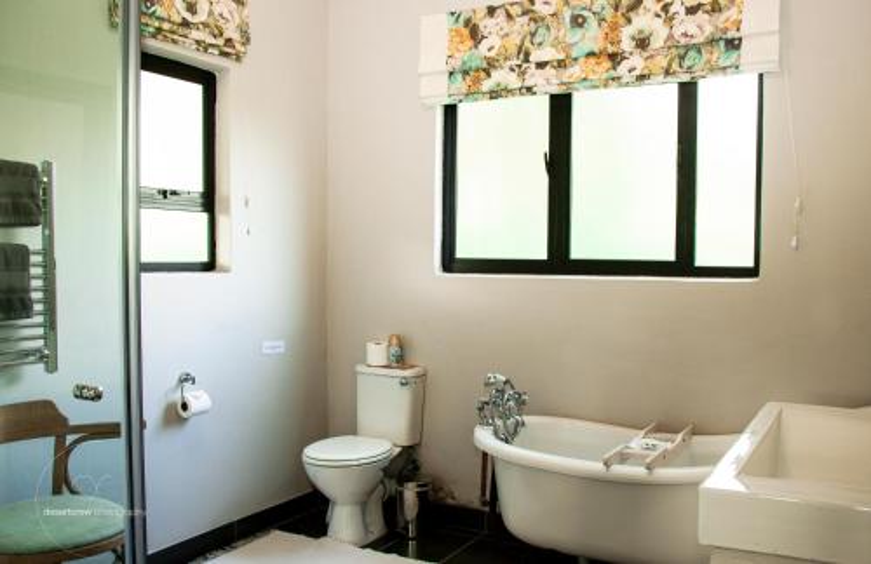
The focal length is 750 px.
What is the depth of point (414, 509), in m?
3.48
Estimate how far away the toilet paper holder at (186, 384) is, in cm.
317.8
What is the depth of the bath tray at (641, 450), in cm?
277.3
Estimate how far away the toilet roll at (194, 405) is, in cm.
313.7
